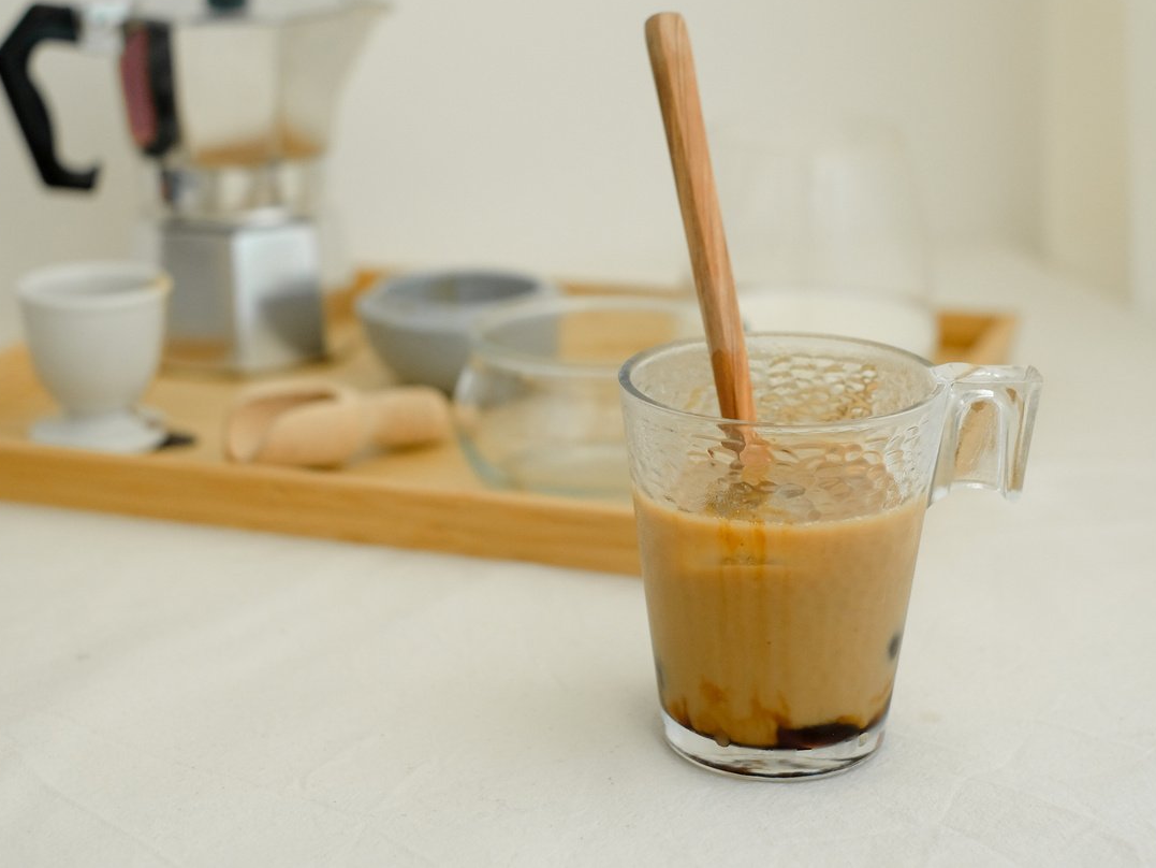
### The textured glass cup at [799, 534] less wide than 100 millimetres? Write 1 for yes and 0 for no.
1

### closest to cam between the textured glass cup at [799, 534] and the moka pot black handle at [29, 91]?
the textured glass cup

### Find the true width of the glass cup handle at [985, 427]. A rough figure will do. Don't use digits.
twenty-two millimetres

### camera to the glass bowl at [558, 390] distance pls
A rough figure will do. Don't use digits.
seven hundred forty-eight millimetres

### Compute the norm of the vector from the textured glass cup at [799, 534] to the glass bowl at [558, 390]. A rough figure will do. Don't use digits.
two hundred six millimetres

### depth from camera for the gray bowl at [436, 318]
A rough figure will do. Don't use digits.
eight hundred fifty-one millimetres

